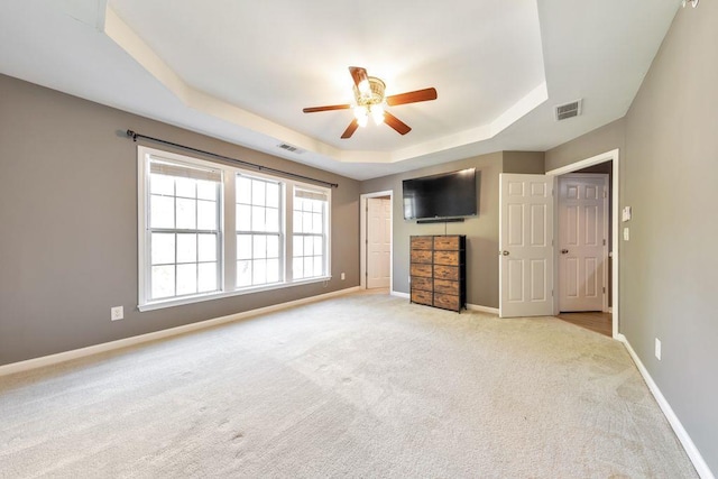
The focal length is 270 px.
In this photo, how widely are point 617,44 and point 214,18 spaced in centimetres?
279

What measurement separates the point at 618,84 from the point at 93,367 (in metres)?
5.19

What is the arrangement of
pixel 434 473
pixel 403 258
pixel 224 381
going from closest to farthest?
pixel 434 473 → pixel 224 381 → pixel 403 258

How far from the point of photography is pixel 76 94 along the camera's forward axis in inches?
98.4

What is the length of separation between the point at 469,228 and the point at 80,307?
4.89 meters

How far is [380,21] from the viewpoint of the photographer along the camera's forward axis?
6.12 feet

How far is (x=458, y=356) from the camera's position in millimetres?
2574

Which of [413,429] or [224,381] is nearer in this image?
[413,429]

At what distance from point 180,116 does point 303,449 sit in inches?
131

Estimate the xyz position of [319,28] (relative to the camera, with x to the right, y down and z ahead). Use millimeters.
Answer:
(-287, -1519, 1923)

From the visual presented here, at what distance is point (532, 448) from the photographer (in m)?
1.44

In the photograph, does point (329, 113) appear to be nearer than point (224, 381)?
No

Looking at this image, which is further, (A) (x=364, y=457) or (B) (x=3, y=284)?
(B) (x=3, y=284)

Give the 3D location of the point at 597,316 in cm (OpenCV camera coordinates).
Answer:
(342, 111, 383)

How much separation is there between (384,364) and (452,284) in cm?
215

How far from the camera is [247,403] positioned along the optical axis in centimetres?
184

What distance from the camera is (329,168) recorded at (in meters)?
4.97

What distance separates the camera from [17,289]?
2.26 meters

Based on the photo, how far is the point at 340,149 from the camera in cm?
448

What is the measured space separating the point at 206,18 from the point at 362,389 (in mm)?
2872

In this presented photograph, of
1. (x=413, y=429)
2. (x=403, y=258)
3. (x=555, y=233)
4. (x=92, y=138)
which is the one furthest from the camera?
(x=403, y=258)

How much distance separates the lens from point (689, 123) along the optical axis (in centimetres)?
149

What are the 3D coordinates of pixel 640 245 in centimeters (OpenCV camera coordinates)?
(246, 5, 233)
